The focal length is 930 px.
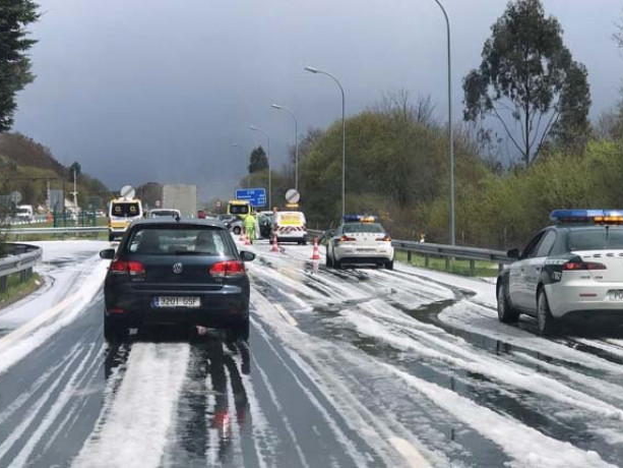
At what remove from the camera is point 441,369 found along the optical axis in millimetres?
9516

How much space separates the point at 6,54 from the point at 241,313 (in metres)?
11.4

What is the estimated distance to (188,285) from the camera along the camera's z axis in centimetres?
1165

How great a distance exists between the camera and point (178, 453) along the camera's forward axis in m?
6.11

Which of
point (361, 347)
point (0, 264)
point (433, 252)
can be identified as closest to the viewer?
point (361, 347)

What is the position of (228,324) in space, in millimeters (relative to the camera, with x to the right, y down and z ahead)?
(-1059, 1144, 11826)

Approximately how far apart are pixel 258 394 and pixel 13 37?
581 inches

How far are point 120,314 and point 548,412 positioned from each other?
6.00 m

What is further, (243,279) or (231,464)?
(243,279)

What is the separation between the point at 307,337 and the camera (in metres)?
12.3

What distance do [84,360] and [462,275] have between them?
57.9 ft

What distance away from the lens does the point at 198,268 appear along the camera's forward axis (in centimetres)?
1175

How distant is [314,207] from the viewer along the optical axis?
78758 millimetres

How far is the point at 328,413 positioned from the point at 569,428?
185 cm

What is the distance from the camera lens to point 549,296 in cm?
1237

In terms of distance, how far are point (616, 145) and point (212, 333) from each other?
2827cm

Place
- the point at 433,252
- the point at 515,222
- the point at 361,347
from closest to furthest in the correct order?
1. the point at 361,347
2. the point at 433,252
3. the point at 515,222

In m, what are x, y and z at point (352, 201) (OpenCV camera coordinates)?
(3.00, -2.36, 68.52)

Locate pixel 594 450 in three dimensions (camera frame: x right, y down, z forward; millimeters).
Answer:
(1880, 1437, 6143)

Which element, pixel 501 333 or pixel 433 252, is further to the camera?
pixel 433 252

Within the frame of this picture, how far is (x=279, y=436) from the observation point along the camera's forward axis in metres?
6.57

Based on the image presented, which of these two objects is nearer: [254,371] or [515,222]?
[254,371]

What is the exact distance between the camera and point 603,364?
9906mm
